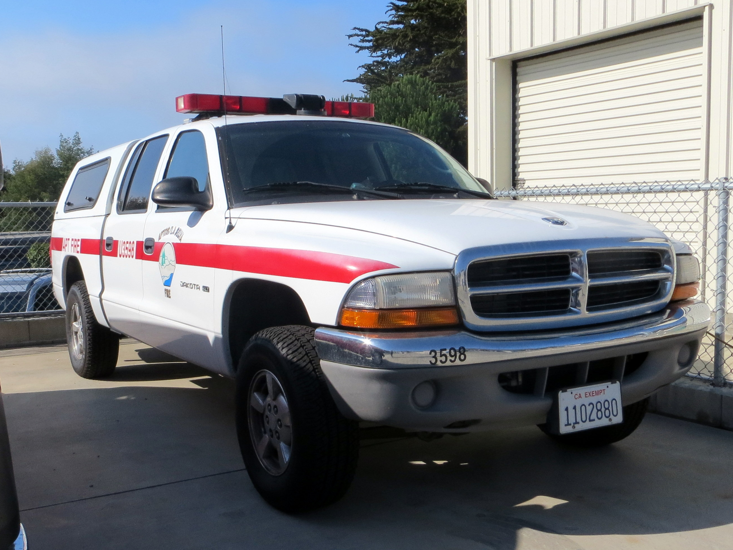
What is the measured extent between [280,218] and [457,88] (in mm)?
34416

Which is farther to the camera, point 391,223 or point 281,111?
point 281,111

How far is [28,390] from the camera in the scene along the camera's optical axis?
19.2 feet

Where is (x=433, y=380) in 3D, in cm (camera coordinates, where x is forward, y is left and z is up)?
(276, -24, -38)

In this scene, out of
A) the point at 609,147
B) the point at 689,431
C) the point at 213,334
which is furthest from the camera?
the point at 609,147

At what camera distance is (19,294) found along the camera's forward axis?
26.9 feet

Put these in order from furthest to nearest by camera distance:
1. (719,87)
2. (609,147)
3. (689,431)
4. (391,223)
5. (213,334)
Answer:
(609,147), (719,87), (689,431), (213,334), (391,223)

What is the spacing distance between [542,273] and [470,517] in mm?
1095

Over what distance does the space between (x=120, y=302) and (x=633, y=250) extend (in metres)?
3.24

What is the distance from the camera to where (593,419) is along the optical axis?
307 centimetres

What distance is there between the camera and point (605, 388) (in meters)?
3.11

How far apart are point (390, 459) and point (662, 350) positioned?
1.49 meters

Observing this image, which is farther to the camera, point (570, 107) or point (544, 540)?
point (570, 107)

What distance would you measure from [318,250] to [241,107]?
83.9 inches

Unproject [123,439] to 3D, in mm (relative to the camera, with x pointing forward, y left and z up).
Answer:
(4470, 1431, -969)

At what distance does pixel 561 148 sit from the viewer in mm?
9114

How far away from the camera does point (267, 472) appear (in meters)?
3.35

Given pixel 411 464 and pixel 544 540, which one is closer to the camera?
pixel 544 540

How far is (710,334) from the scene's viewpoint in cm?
468

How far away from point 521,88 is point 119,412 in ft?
21.5

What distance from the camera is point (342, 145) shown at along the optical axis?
166 inches

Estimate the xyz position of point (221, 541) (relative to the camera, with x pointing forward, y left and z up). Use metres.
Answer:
(3.06, 0.58, -1.07)

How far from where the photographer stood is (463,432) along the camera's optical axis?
294 centimetres
